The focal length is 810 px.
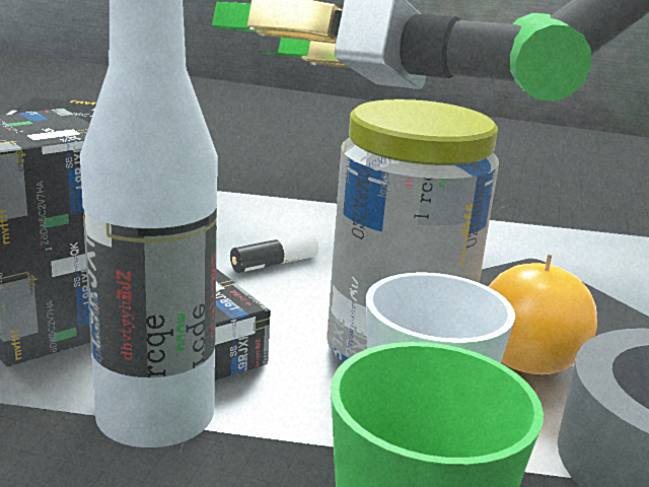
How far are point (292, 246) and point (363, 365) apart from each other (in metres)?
0.292

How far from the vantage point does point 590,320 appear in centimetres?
45.3

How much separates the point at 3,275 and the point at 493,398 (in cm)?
26.6

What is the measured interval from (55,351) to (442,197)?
236 millimetres

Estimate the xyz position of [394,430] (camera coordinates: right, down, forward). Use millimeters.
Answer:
(28, 74, 322)

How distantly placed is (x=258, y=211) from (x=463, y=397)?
40.1 centimetres

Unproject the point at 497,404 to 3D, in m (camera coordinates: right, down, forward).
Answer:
(0.065, 0.060, 0.303)

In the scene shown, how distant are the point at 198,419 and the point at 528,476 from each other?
0.538ft

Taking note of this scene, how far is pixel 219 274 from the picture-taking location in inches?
19.26

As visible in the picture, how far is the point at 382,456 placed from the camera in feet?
0.836

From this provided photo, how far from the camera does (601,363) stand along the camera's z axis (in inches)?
15.75

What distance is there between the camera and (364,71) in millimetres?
679

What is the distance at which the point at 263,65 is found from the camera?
1.114 metres

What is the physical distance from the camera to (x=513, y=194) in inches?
30.59

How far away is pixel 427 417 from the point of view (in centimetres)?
32.1

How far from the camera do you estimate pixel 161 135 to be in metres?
0.338

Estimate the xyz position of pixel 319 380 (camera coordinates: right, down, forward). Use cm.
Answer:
(-0.3, 7.7, 45.6)
